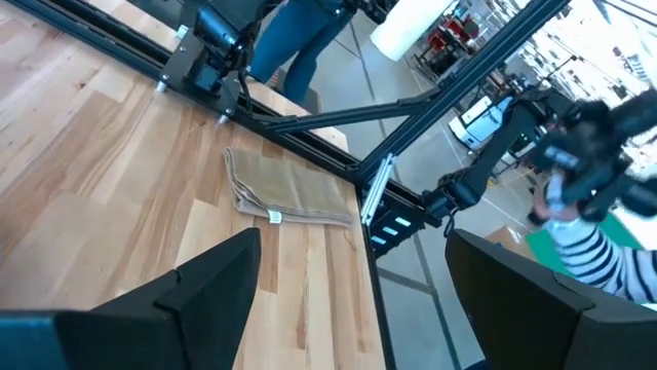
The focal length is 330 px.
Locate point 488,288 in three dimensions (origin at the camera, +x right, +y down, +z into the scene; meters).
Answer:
(0.040, 0.026, 0.084)

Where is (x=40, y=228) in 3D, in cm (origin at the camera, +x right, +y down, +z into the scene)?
(-27.1, 3.8, 30.7)

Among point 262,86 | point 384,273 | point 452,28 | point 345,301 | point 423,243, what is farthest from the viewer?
point 452,28

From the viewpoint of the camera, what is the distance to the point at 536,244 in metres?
3.247

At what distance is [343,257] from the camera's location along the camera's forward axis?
559 mm

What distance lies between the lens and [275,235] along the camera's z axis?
491 mm

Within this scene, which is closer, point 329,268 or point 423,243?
point 329,268

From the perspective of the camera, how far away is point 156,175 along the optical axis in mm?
423

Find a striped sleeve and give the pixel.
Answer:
(575, 243)

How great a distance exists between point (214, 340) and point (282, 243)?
1.390 feet

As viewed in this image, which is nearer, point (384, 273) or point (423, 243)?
point (384, 273)

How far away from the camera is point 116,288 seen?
0.318 metres

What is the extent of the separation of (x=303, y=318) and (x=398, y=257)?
201.5 centimetres

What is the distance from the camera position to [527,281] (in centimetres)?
7.1

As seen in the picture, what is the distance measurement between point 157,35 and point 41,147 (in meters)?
0.333

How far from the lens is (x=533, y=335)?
0.227 ft

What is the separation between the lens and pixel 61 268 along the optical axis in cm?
29.9

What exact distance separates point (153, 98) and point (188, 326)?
52.9 cm
